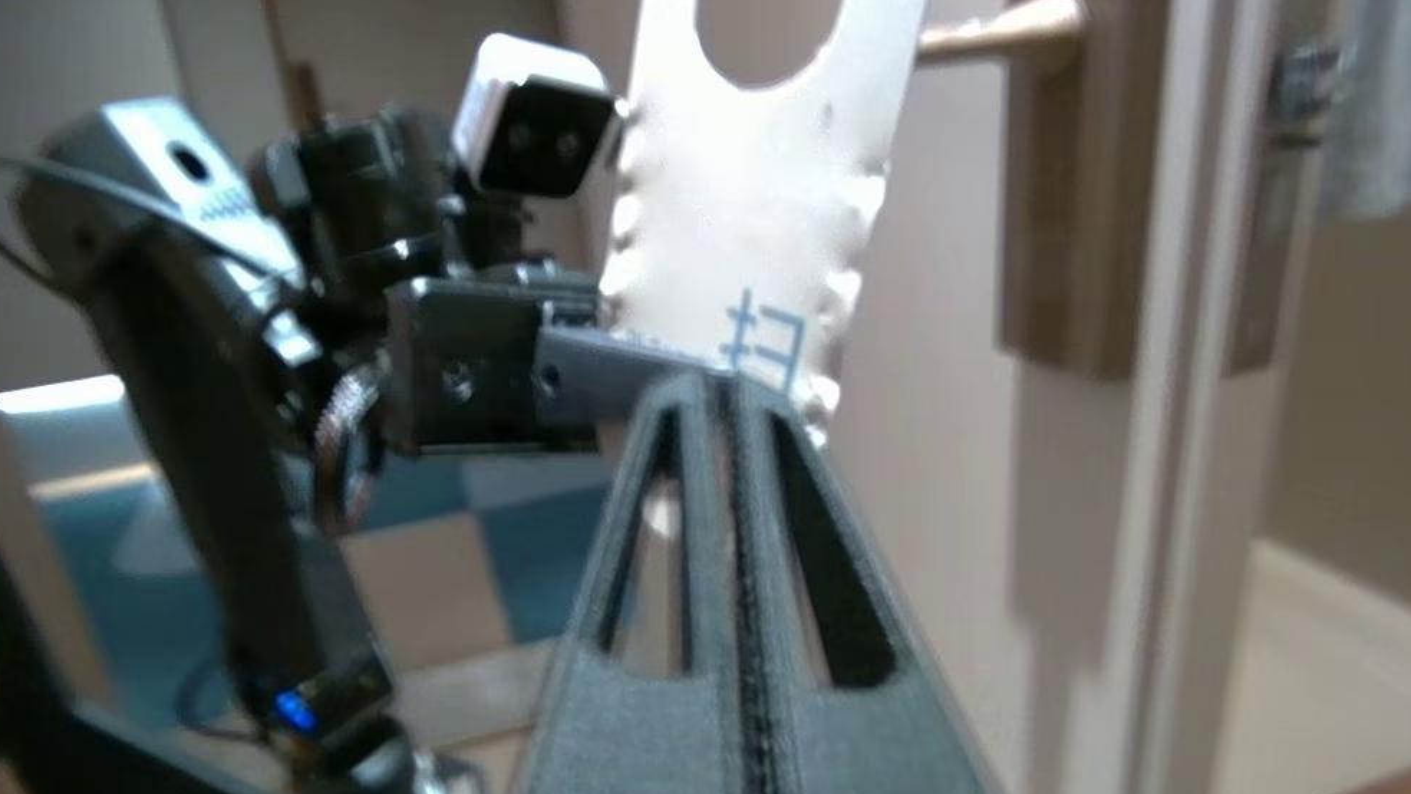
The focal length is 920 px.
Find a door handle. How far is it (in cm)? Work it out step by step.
Location: (996, 29)
Endpoints: (934, 65), (1087, 21)
Size in the image = sqrt((1087 - 934)^2 + (65 - 21)^2) = 159 px
Actual size ≈ 6.3 cm
Depth = focal length * actual size / size in the image = 920 * 6.3 / 159 = 36.5 cm
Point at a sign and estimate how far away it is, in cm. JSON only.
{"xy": [760, 216], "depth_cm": 20.8}
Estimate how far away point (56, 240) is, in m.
0.442
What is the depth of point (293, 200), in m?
0.328
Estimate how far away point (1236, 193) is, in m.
0.366
